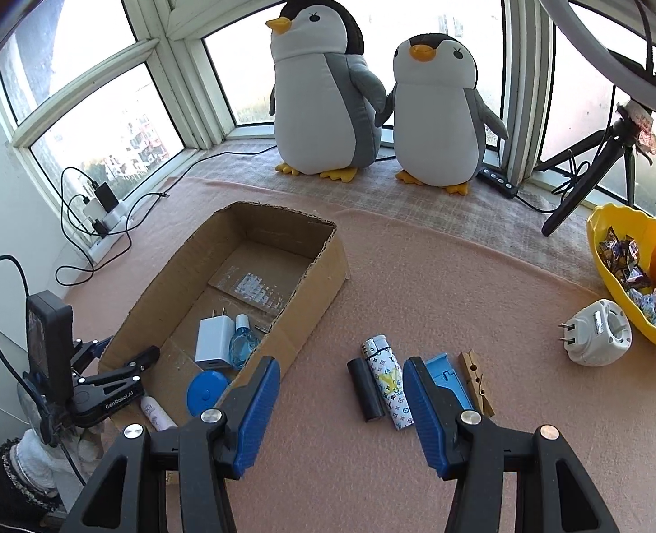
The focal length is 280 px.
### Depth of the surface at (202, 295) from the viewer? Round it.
In this image, the depth of the surface at (202, 295) is roughly 31 centimetres.

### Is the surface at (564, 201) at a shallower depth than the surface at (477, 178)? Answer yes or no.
Yes

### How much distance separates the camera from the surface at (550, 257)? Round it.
The scene depth at the surface at (550, 257) is 25 centimetres.

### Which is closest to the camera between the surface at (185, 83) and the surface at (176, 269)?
Between the surface at (185, 83) and the surface at (176, 269), the one that comes first in depth is the surface at (176, 269).

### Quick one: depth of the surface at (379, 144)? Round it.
The estimated depth of the surface at (379, 144) from the camera is 39 centimetres.

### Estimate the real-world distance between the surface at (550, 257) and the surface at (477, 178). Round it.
The surface at (550, 257) and the surface at (477, 178) sit about 17 centimetres from each other.

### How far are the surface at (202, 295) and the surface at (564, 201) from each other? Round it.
The distance of the surface at (202, 295) from the surface at (564, 201) is about 45 centimetres.

